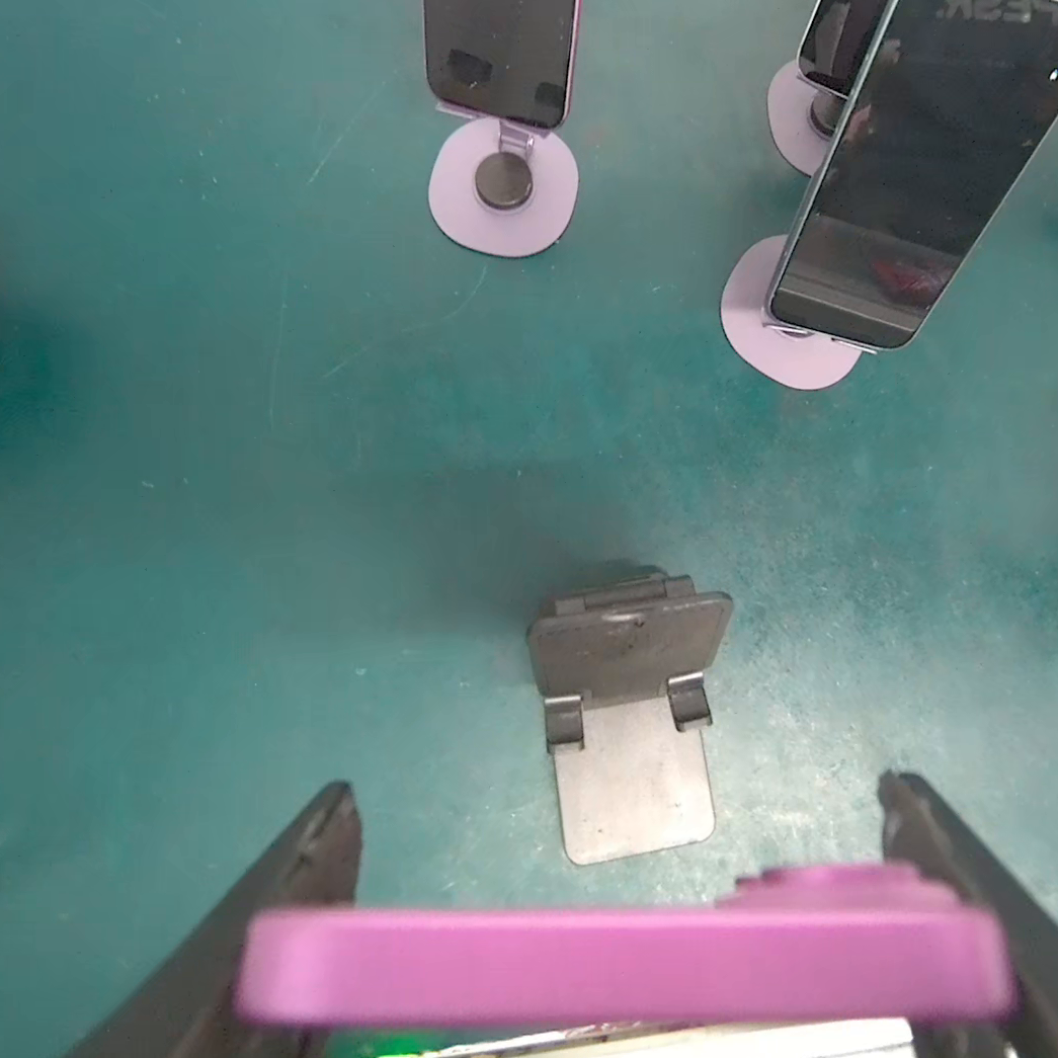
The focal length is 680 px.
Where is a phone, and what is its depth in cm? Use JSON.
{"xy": [980, 54], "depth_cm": 23.0}
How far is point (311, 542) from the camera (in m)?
0.33
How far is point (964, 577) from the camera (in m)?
0.35
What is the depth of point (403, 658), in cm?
32.5
